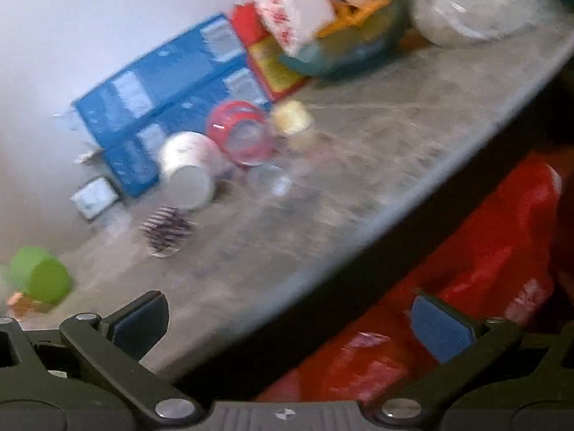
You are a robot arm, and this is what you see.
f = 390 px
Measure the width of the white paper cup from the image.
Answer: About 69 mm.
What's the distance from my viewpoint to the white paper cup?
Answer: About 392 mm.
